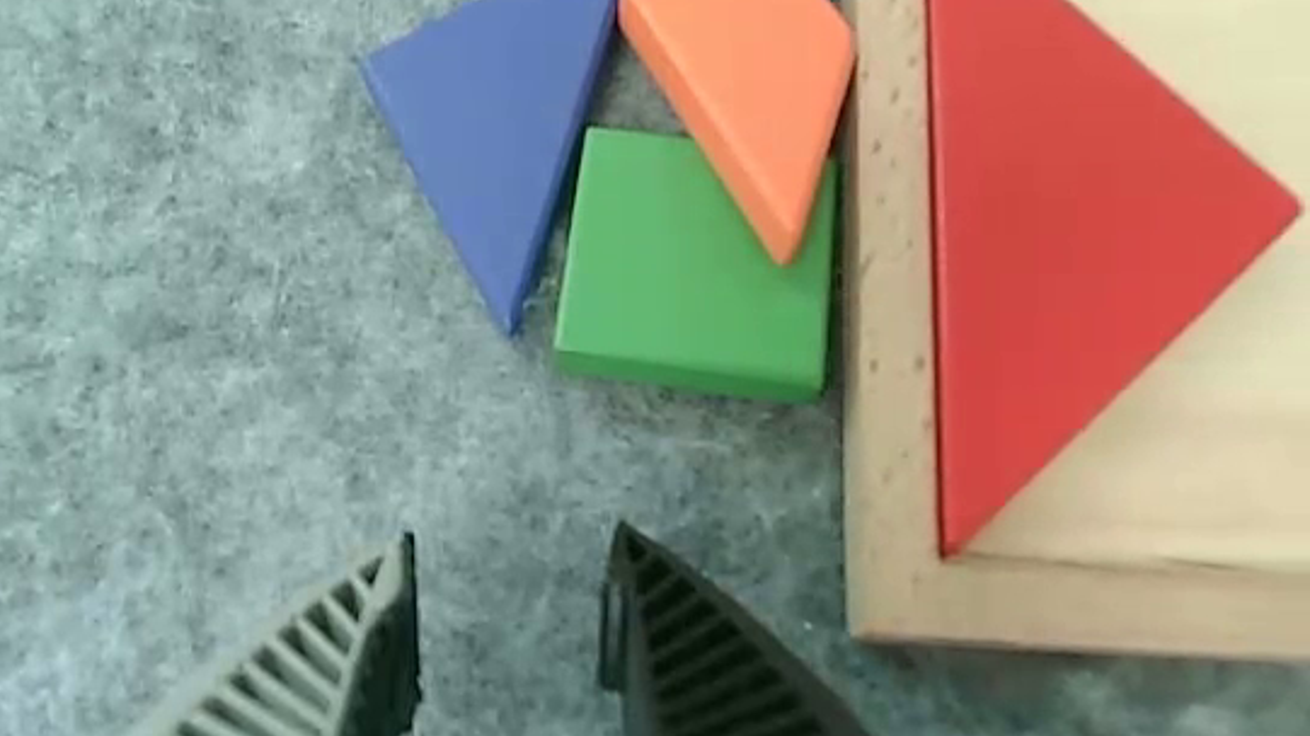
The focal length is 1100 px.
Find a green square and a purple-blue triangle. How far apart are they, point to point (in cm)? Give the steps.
Green square: pixel (676, 296), depth ≈ 14.0 cm
Purple-blue triangle: pixel (483, 90), depth ≈ 15.0 cm
Gap in the image plane ≈ 3.8 cm
Depth gap = 15.0 − 14.0 = 1.0 cm
Straight-line distance = √(gap in the image plane² + depth gap²) = √(3.8² + 1.0²) = 3.9 cm
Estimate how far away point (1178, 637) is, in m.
0.129
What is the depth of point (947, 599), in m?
0.128
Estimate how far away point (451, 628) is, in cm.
14.1
